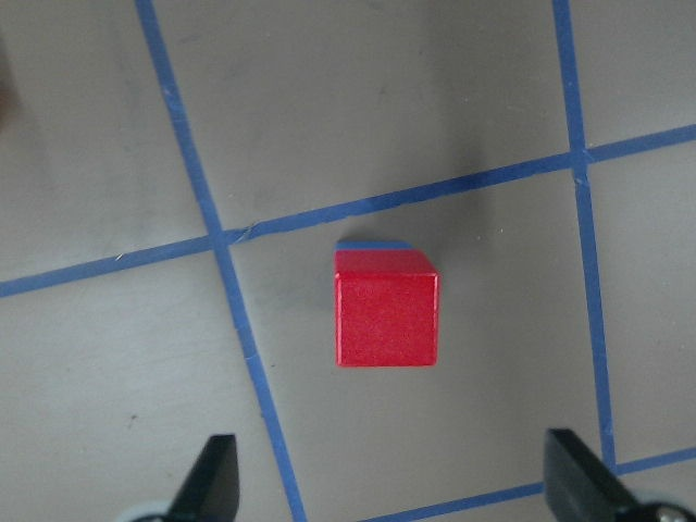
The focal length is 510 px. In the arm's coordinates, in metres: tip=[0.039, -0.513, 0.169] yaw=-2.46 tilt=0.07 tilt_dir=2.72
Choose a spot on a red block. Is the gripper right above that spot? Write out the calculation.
Red block: at (387, 293)
Where the gripper would land: (368, 348)
Gap right in the picture ≈ 0.009 m
Gap up in the picture ≈ 0.027 m
Picture right, in the arm's axes = (cos(yaw), sin(yaw)) = (cos(-2.46), sin(-2.46)) = (-0.777, -0.630)
Picture up, in the arm's axes = (-sin(yaw), cos(yaw)) = (0.630, -0.777)
Move = gap right * picture right + gap up * picture up = 0.009 * (-0.777, -0.630) + 0.027 * (0.630, -0.777) = (0.010, -0.027) m
New position = tip + move = (0.039, -0.513) + (0.010, -0.027) = (0.049, -0.540) m
Length of the move = sqrt(0.010^2 + (-0.027)^2) = 0.029 m
Lined up (within 0.02 m)? 0.029 >= 0.02, so no
